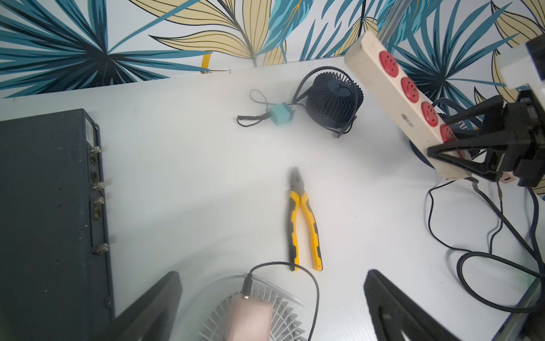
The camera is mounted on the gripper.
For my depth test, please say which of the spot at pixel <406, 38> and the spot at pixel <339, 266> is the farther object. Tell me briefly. Probably the spot at pixel <406, 38>.
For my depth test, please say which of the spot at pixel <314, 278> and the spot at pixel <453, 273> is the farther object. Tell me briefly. Probably the spot at pixel <453, 273>.
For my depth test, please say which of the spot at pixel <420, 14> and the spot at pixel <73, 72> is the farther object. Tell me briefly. Probably the spot at pixel <420, 14>.
